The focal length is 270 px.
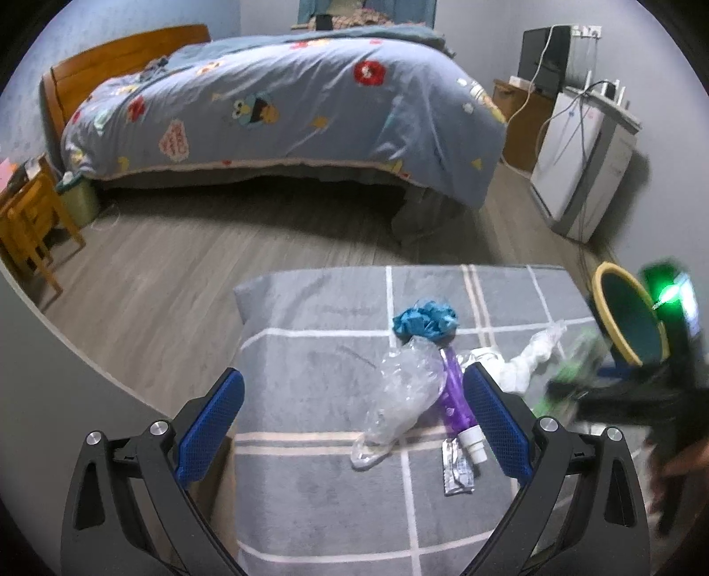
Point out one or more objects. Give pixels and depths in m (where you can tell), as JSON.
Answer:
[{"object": "purple tube", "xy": [456, 398], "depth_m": 0.239}, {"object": "clear plastic bag", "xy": [407, 390]}, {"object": "rug", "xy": [310, 346], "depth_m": 0.296}, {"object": "wooden nightstand", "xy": [31, 221]}, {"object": "foil wrapper", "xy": [456, 469], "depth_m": 0.208}, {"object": "blue patterned quilt", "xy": [288, 102], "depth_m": 0.559}]

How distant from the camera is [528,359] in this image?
0.860 feet

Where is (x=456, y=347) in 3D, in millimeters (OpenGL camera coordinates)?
(121, -65, -305)

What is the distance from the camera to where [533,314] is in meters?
0.336

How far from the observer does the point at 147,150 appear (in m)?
0.688

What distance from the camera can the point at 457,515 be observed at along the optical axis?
182 millimetres

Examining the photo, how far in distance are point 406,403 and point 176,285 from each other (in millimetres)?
685

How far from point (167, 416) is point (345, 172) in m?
0.676

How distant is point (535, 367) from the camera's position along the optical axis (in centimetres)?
26.5

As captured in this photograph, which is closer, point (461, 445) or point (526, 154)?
point (461, 445)

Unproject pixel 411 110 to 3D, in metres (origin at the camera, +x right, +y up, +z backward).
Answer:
(0.128, 0.414, -0.512)

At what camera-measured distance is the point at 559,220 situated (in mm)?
853

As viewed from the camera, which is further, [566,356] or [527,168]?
[527,168]

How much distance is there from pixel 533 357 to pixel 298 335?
11.01 inches

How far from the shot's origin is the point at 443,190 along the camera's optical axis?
2.014 ft

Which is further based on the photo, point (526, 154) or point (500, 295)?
point (526, 154)

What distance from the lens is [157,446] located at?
0.055 meters

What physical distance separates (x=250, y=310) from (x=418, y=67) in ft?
2.065
